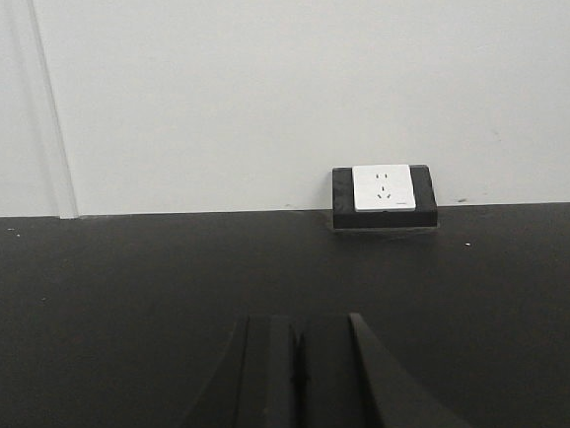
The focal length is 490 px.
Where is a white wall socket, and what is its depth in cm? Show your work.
Pixel: (382, 186)
Edges: (354, 189), (413, 187)
Size in the image = √((413 − 354)² + (189 − 187)²) = 59 px
Actual size ≈ 8.2 cm
Depth = focal length × actual size / size in the image = 490 × 8.2 / 59 = 68.1 cm
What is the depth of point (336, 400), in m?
0.09
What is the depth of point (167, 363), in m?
0.41
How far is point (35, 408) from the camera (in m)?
0.37
